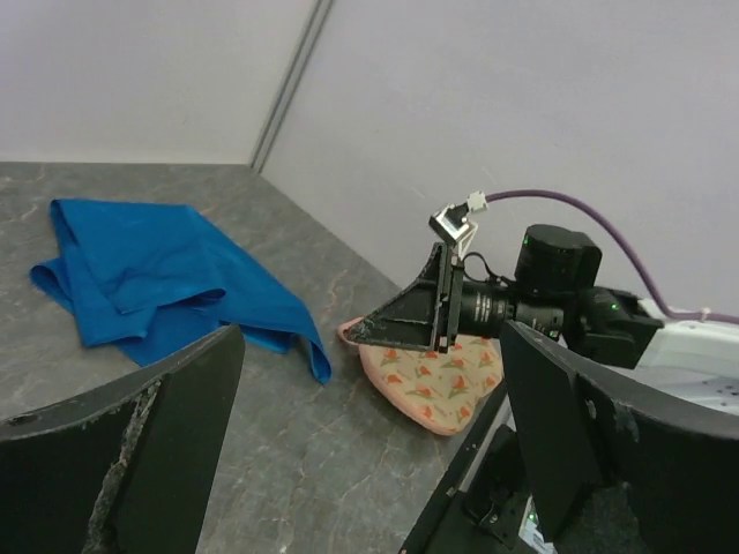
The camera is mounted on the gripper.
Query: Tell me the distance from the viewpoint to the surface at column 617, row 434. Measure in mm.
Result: 79 millimeters.
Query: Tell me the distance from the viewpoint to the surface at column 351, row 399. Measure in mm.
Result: 571 millimeters.
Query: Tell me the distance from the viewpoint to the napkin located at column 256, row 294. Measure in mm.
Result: 631 millimeters.
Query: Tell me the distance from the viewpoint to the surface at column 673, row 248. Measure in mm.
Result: 703 millimeters.
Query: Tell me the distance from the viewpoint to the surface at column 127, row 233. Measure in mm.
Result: 602 millimeters.
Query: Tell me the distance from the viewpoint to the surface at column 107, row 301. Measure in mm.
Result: 501 millimeters.
